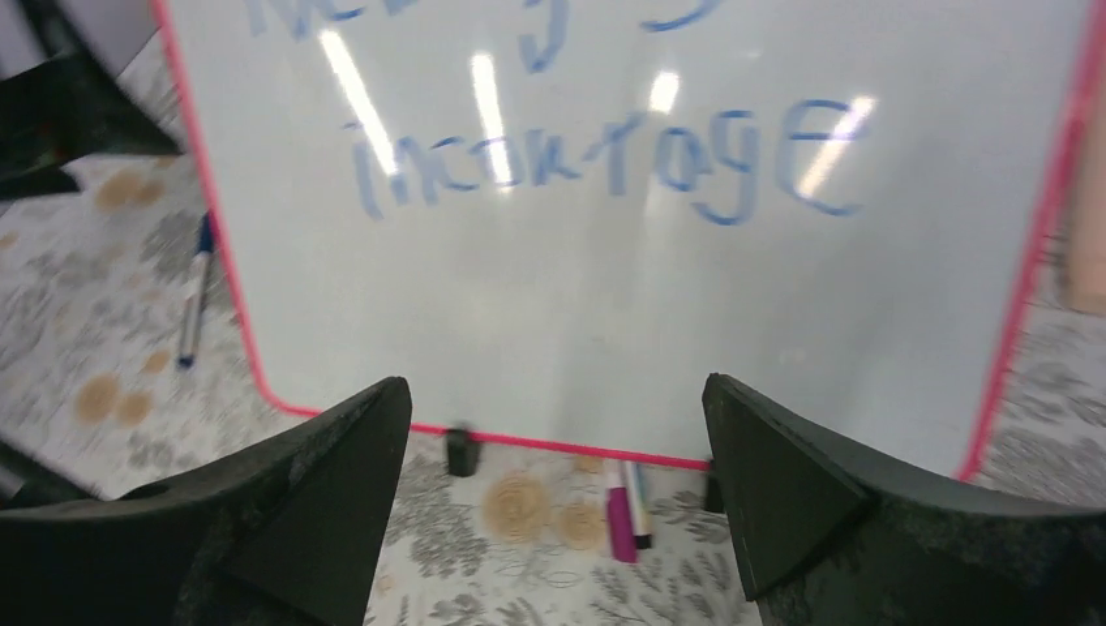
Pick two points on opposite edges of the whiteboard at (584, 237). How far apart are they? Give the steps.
Physical size ~ 40.8 cm
Edge pixels: (221, 237), (1031, 237)
Apparent size = 1031 - 221 = 810 px
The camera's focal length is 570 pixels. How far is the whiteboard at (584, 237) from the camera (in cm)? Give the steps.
Distance from the camera = focal length * physical size / apparent size = 570 * 40.8 / 810 = 28.7 cm
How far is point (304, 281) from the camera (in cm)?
33.0
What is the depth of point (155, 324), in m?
0.458
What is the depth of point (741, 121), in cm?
23.7
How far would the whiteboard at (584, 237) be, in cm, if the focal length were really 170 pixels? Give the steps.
Distance from the camera = focal length * physical size / apparent size = 170 * 40.8 / 810 = 8.6 cm
